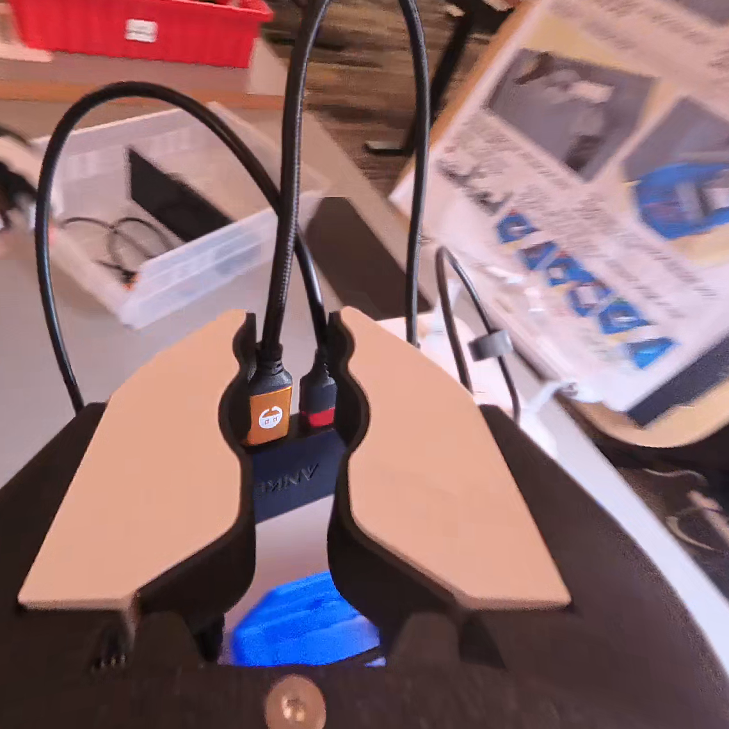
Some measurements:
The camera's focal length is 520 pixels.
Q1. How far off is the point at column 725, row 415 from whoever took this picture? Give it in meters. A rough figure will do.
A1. 0.40 m.

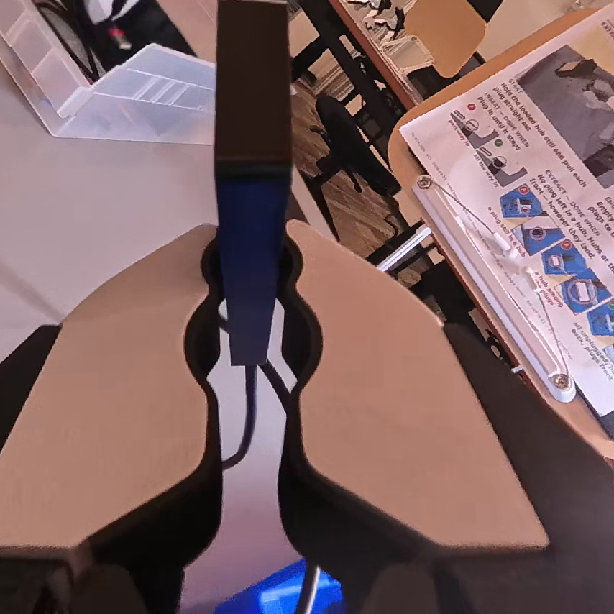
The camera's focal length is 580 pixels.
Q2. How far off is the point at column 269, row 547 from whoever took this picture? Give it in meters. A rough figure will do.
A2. 0.34 m.

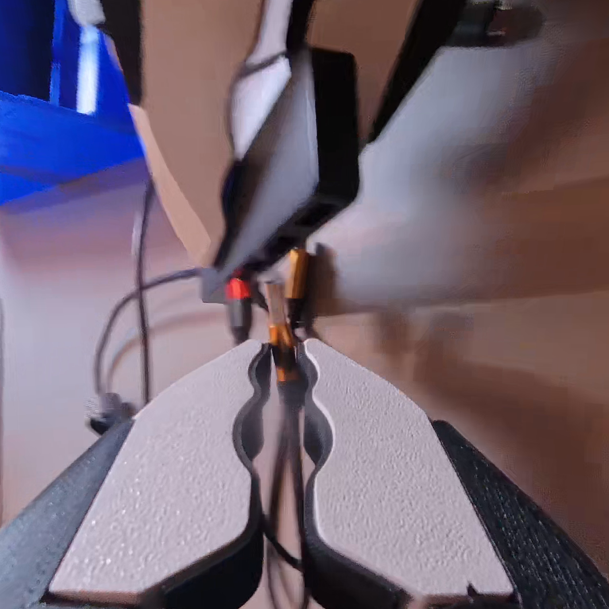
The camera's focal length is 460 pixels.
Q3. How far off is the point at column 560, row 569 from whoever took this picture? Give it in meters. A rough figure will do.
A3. 0.06 m.

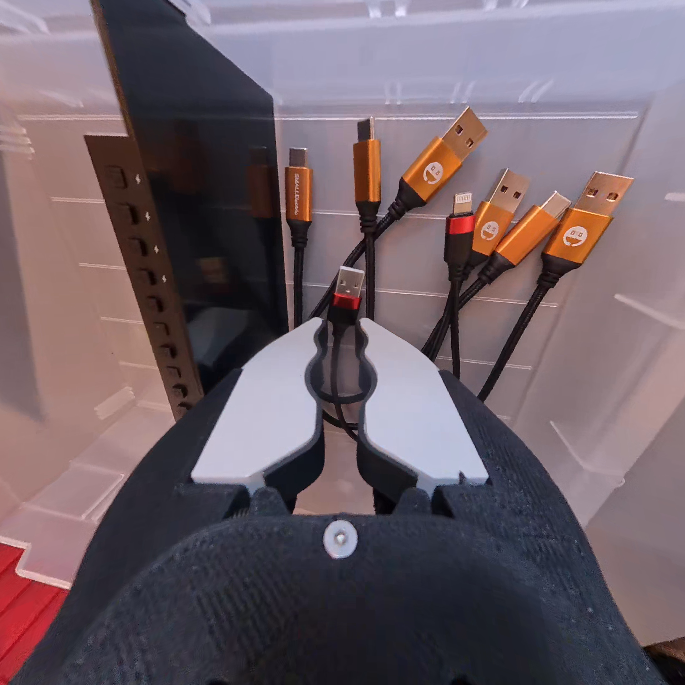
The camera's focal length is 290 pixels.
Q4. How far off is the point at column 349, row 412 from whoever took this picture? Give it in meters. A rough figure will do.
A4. 0.18 m.

